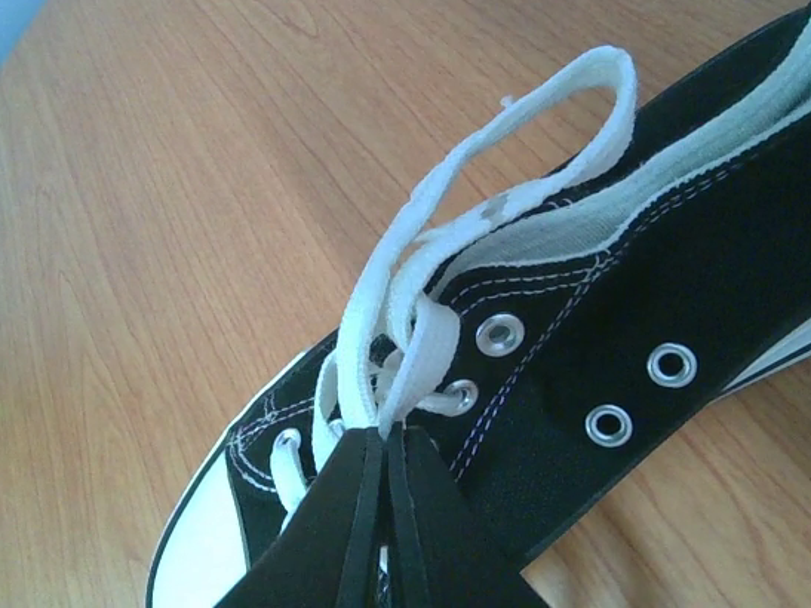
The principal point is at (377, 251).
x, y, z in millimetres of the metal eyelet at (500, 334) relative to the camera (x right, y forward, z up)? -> (27, 126, -18)
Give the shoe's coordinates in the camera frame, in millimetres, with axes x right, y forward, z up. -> (46, 119, -4)
